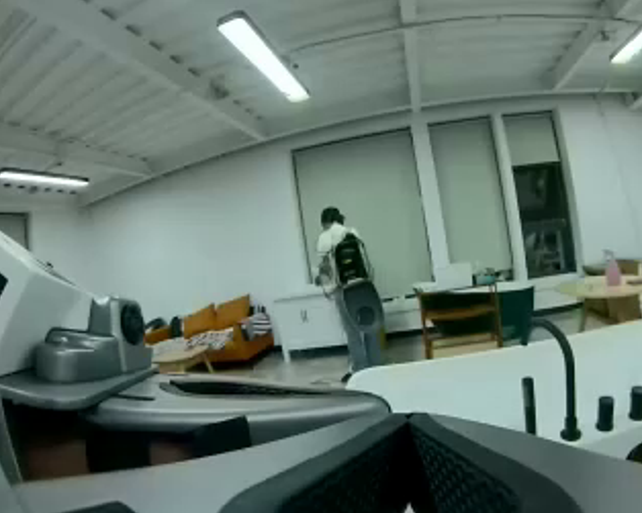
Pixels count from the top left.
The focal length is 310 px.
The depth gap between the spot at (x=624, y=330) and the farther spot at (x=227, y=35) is 0.8 m.
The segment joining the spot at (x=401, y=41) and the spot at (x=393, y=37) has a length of 0.1 m.
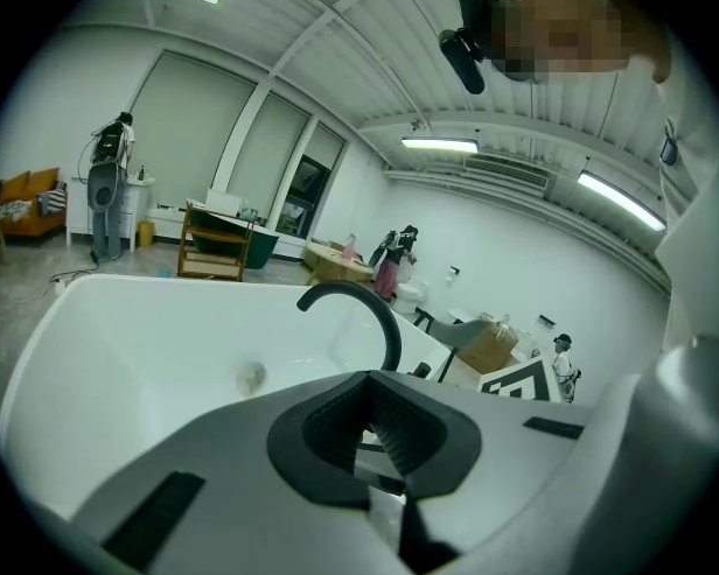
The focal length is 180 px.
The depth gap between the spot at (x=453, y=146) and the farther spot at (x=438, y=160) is 0.9 m.
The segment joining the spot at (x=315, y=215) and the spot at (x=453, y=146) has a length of 2.5 m.
